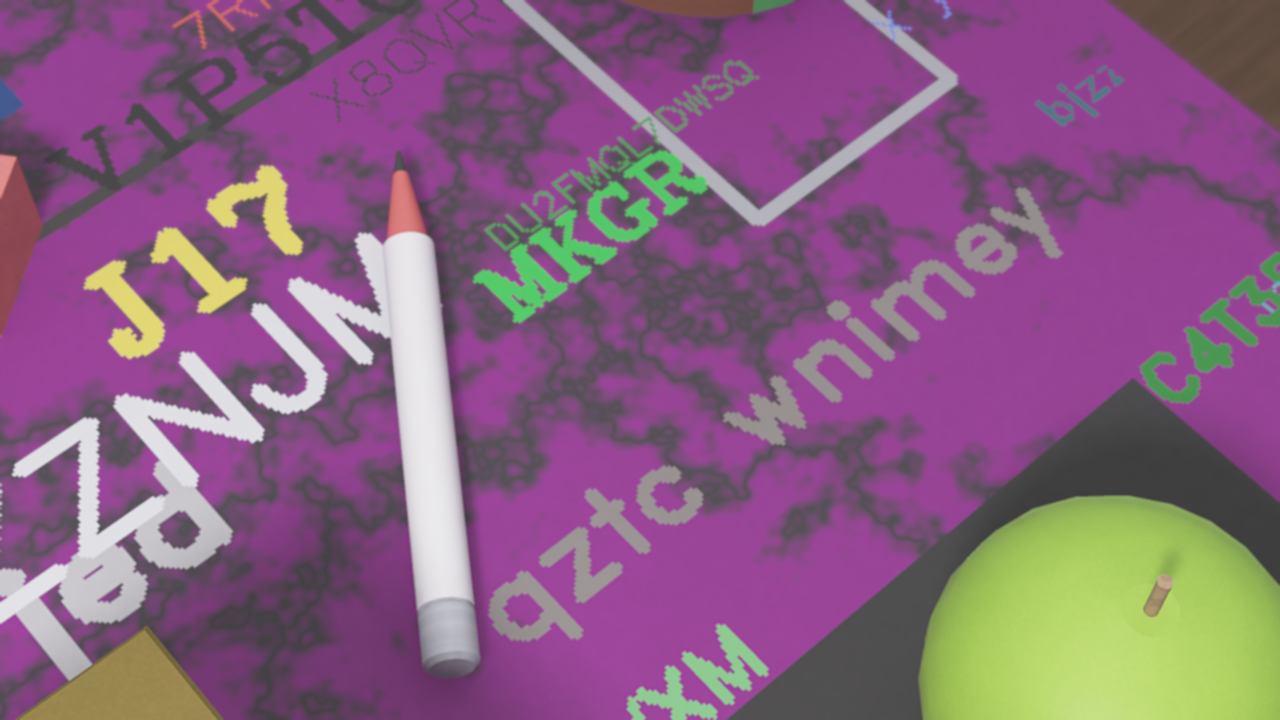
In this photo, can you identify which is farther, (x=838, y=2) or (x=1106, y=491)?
(x=838, y=2)

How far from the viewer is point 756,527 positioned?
0.406 m

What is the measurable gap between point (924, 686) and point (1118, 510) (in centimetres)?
4.4

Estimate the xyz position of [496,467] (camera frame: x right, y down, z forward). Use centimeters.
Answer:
(-2.8, 2.1, 41.2)

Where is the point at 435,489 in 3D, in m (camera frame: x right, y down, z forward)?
(-0.039, 0.024, 0.397)

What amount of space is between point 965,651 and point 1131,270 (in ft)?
0.418

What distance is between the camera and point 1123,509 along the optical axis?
1.142ft

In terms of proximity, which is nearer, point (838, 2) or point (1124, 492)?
point (1124, 492)

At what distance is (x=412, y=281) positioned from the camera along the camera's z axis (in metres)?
0.422

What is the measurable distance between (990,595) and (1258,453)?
10.0 cm

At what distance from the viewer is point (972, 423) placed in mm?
419

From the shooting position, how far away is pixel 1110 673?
327mm

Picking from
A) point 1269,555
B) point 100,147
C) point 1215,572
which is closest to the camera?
point 1215,572

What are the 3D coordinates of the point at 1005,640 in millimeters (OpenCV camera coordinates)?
(58, 45, 336)

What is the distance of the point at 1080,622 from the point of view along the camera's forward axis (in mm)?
332

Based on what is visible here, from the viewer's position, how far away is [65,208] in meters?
0.444

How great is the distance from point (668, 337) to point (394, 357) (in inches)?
2.20

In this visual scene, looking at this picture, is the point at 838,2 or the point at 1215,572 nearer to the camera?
the point at 1215,572

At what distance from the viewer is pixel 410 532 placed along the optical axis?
39.7 cm

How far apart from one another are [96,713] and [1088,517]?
6.30 inches

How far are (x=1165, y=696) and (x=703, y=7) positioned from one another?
0.202m

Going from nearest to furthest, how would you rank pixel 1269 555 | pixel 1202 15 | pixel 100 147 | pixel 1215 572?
pixel 1215 572 → pixel 1269 555 → pixel 100 147 → pixel 1202 15

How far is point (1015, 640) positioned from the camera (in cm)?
33.5
